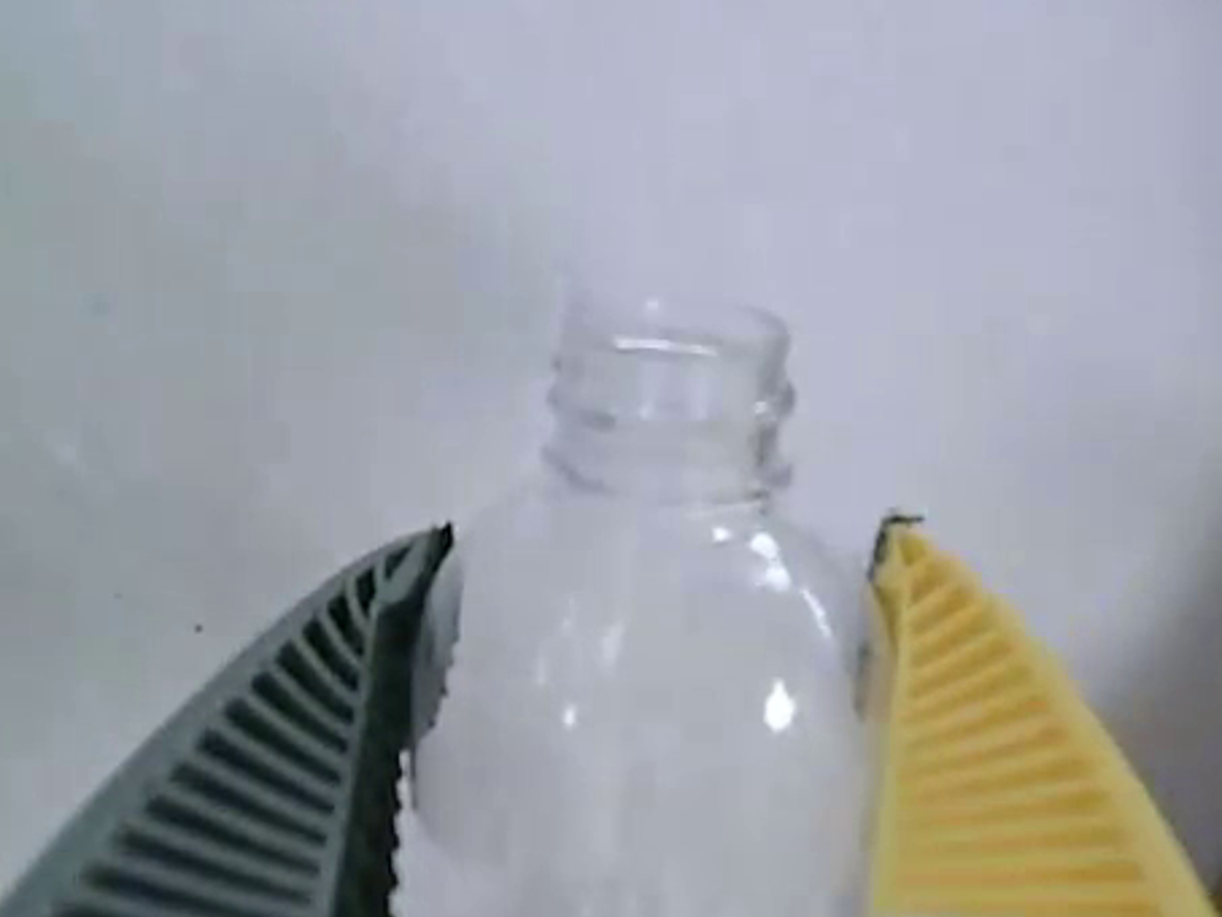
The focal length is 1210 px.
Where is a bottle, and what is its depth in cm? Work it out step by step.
Position in the image: (643, 756)
Endpoints: (449, 655), (863, 690)
Size in pixels = sqrt((863 - 449)^2 + (690 - 655)^2) = 415 px
Real size ≈ 3.6 cm
Distance = focal length * real size / size in pixels = 1210 * 3.6 / 415 = 10.5 cm
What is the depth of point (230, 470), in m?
0.19
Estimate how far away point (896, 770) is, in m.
0.10
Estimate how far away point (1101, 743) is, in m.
0.10
